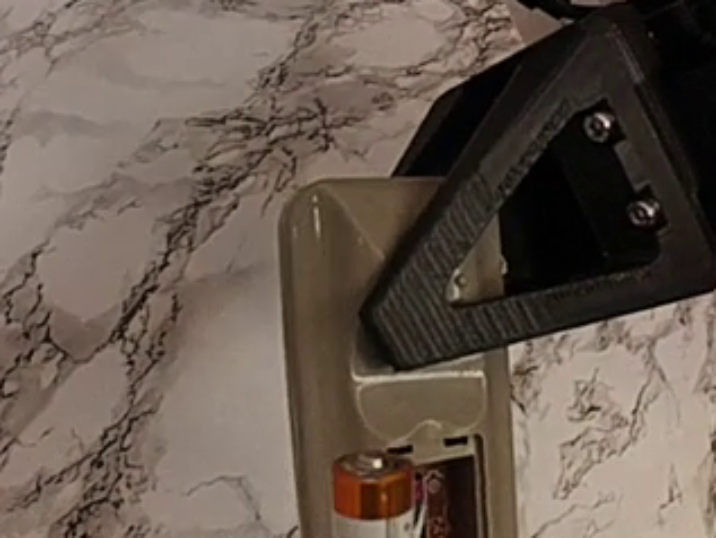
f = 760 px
I want the one farther from the camera, the remote control @ (x=319, y=276) or the spot at (x=238, y=265). Reply in plain English.
=> the spot at (x=238, y=265)
Report the depth value at the spot at (x=236, y=337). Give it in centimeters. Reply in plain English.
=> It's roughly 31.8 cm from the lens.
Which lies at a shorter distance from the camera: the spot at (x=669, y=410) or the spot at (x=364, y=73)? Reply in plain English.
=> The spot at (x=669, y=410), I think.
Verify: the spot at (x=414, y=120) has smaller depth from the camera than the spot at (x=181, y=432). Return a boolean.
=> false
How far is the spot at (x=432, y=75) from me, looking through this camera (centimeters)? Reply in plain English.
=> The depth is 45.3 cm.
